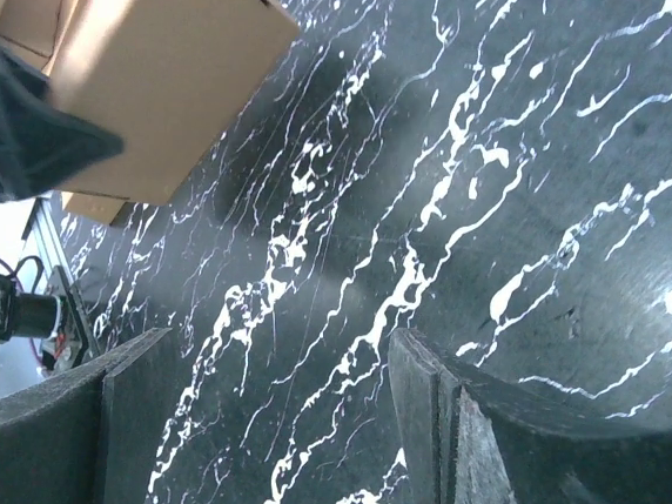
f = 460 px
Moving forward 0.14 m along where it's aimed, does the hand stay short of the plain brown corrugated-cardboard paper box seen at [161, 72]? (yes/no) yes
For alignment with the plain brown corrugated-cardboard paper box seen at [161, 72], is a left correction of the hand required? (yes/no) yes
